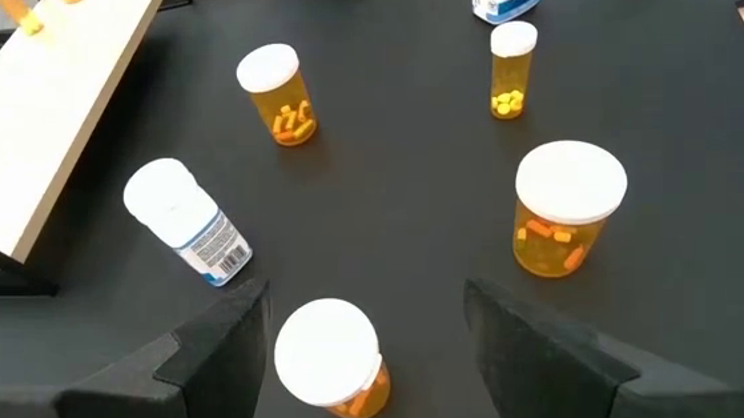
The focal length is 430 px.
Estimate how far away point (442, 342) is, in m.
0.24
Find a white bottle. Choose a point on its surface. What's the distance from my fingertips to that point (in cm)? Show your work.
Where the fingertips would meet: pixel (365, 299), depth ~ 11.0 cm
White bottle: pixel (169, 204), depth ~ 23.7 cm
Forward = object depth - fingertip depth = 23.7 - 11.0 = 12.7 cm
Right of the fingertips ~ -9.6 cm
Down from the fingertips ~ -3.0 cm
Straight-line distance = sqrt(forward**2 + right**2 + down**2) = sqrt(12.7**2 + (-9.6)**2 + (-3.0)**2) = 16.2 cm
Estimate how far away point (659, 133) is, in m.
0.27
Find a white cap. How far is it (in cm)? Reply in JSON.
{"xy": [571, 175], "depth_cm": 19.8}
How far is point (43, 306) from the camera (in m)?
0.33
